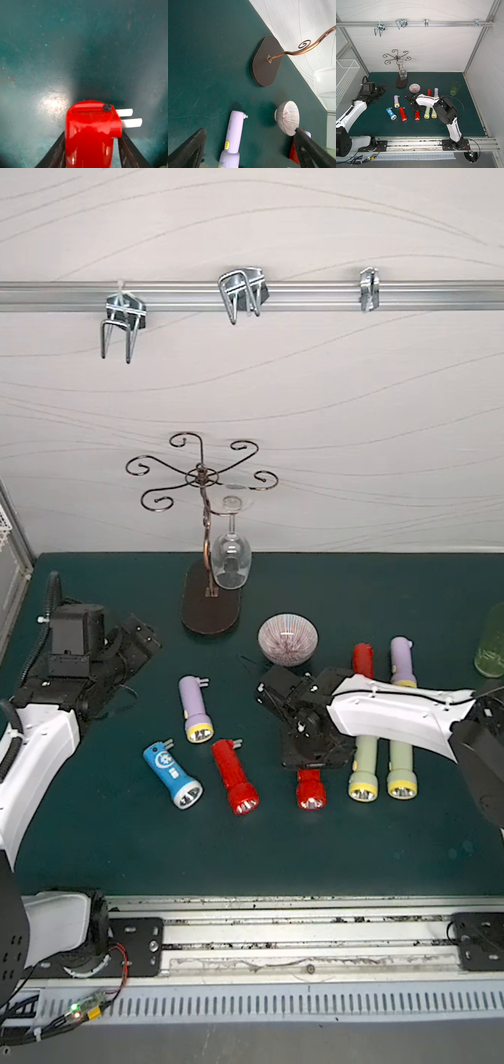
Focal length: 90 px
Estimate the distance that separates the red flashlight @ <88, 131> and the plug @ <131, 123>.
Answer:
About 4.9 centimetres.
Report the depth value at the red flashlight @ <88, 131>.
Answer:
About 6.5 centimetres.
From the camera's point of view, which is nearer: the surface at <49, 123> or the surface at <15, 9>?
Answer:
The surface at <15, 9>.
